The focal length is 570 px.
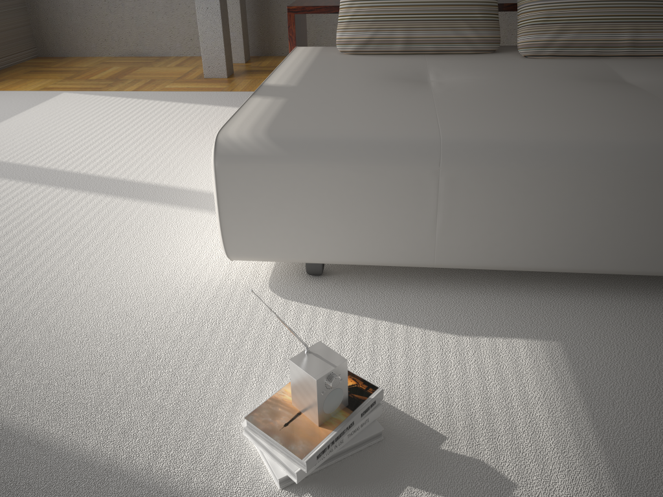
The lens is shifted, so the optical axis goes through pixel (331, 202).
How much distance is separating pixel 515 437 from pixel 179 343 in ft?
3.06

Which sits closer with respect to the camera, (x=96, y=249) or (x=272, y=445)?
(x=272, y=445)

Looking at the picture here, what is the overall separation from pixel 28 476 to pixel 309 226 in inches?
37.3

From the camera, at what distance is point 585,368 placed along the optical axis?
151cm

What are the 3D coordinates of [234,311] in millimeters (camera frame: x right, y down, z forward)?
(-303, 339, 1782)

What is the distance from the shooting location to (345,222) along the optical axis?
5.75ft

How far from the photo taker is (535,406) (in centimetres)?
140

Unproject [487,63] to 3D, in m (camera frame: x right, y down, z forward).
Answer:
(0.70, -0.62, 2.55)

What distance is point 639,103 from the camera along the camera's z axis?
1.91 metres

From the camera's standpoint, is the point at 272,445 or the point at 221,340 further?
the point at 221,340

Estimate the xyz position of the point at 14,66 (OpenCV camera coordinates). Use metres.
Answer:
(-3.00, -1.29, 5.42)

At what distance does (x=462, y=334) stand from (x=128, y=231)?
4.50 feet

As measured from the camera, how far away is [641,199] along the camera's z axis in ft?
5.31

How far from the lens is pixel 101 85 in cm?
461

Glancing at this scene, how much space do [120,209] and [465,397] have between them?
1.69m

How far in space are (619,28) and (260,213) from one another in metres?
1.85

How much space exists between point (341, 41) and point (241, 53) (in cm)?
266

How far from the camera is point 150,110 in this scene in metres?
3.91

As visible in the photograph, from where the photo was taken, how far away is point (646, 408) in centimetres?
138

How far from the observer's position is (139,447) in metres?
1.31

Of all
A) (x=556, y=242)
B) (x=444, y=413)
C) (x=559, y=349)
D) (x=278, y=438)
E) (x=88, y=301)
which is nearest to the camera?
(x=278, y=438)

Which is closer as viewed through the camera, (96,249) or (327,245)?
(327,245)

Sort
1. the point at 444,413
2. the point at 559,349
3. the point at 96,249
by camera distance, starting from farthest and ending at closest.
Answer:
the point at 96,249
the point at 559,349
the point at 444,413
